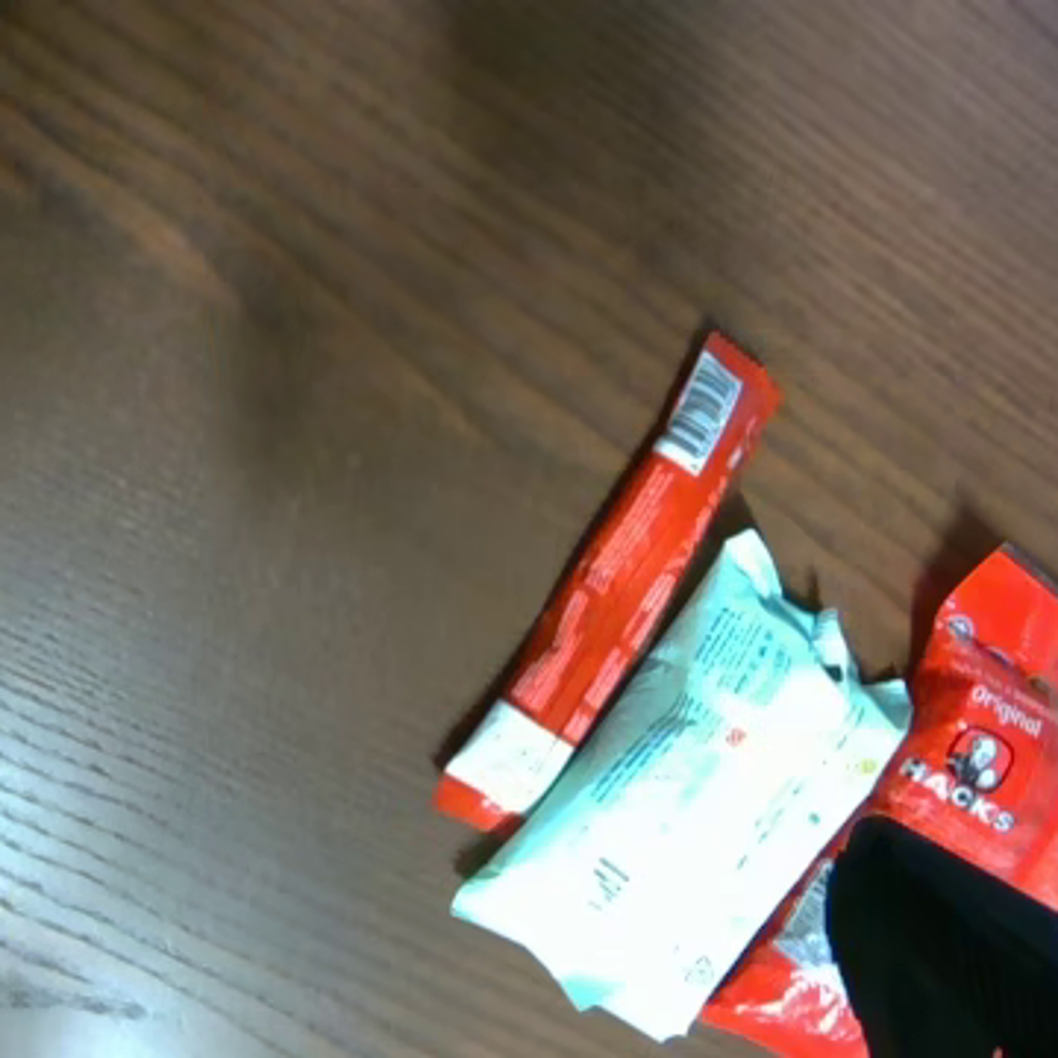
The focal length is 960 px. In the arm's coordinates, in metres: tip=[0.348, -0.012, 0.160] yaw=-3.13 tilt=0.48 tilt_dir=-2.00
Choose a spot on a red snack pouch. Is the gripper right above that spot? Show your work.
Red snack pouch: at (609, 603)
Going straight down, the gripper lands at: (260, 641)
Error right in the picture ≈ 0.096 m
Error up in the picture ≈ 0.010 m
Picture right, in the arm's axes = (cos(yaw), sin(yaw)) = (cos(-3.13), sin(-3.13)) = (-1.000, -0.012)
Picture up, in the arm's axes = (-sin(yaw), cos(yaw)) = (0.012, -1.000)
Move = error right × picture right + error up × picture up = 0.096 × (-1.000, -0.012) + 0.010 × (0.012, -1.000) = (-0.096, -0.011) m
Target = tip + move = (0.348, -0.012) + (-0.096, -0.011) = (0.252, -0.023) m
Length of the move = √((-0.096)² + (-0.011)²) = 0.097 m
Lined up (within 0.02 m)? 0.097 ≥ 0.02, so no
